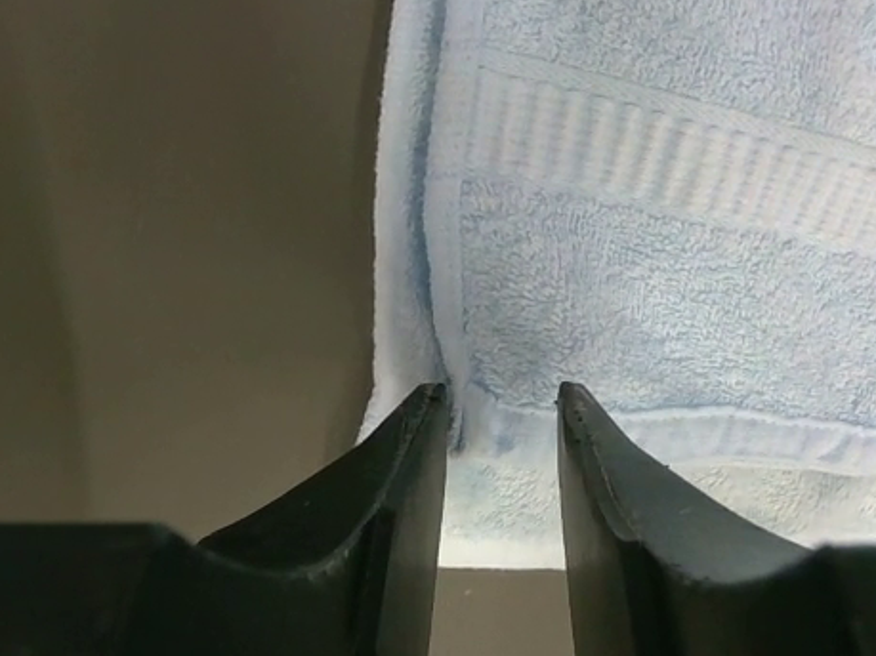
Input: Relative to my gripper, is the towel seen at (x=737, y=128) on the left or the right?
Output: Hmm, right.
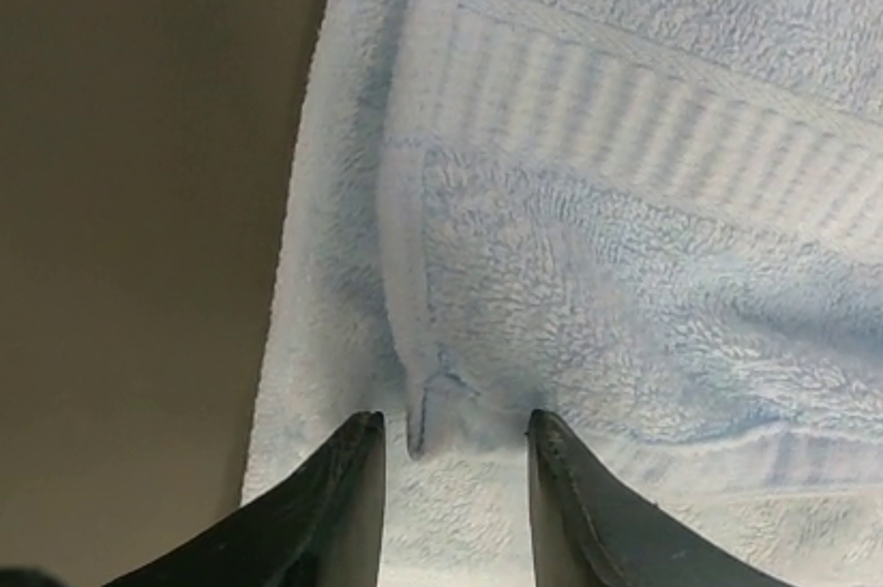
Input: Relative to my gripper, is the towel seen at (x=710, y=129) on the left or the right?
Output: Hmm, right.
